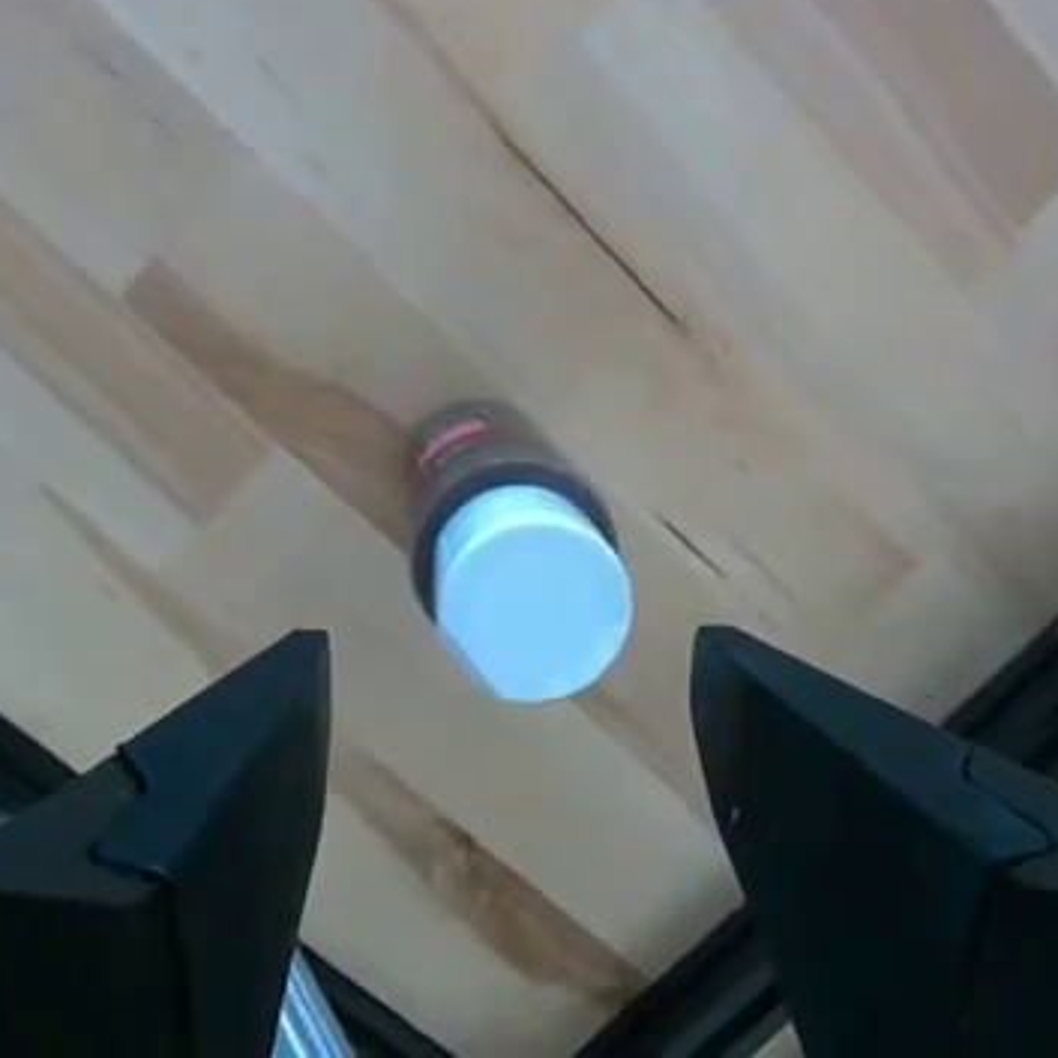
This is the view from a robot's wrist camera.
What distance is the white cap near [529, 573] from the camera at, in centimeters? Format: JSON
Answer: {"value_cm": 13.3}
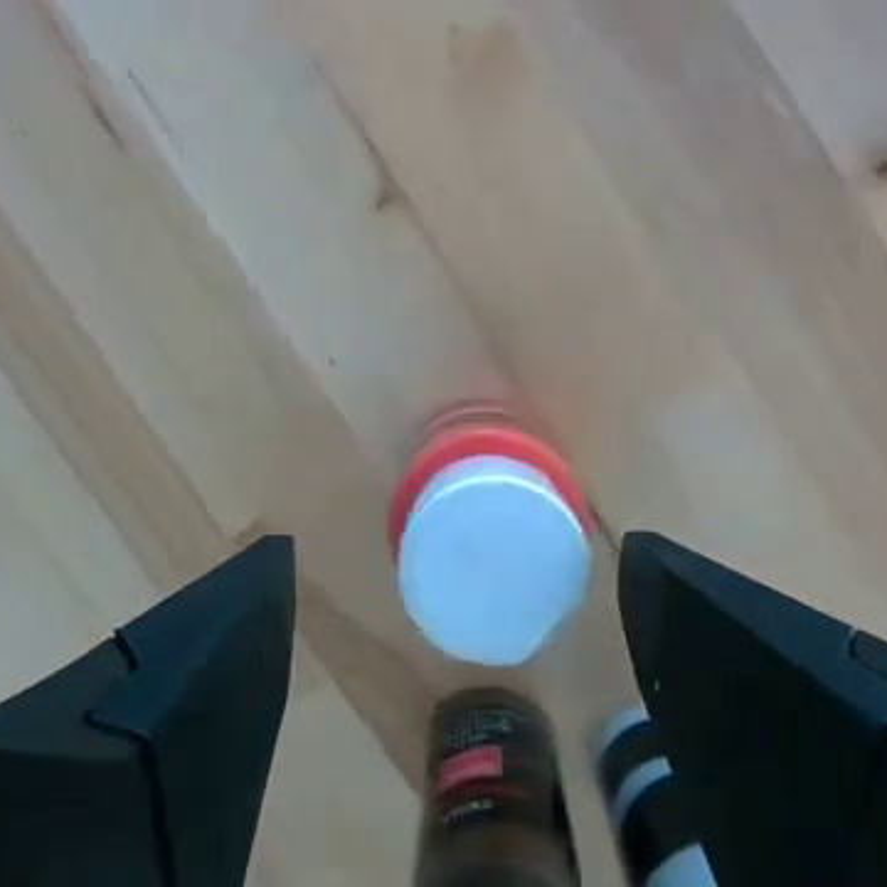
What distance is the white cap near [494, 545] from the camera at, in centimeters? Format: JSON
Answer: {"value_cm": 11.4}
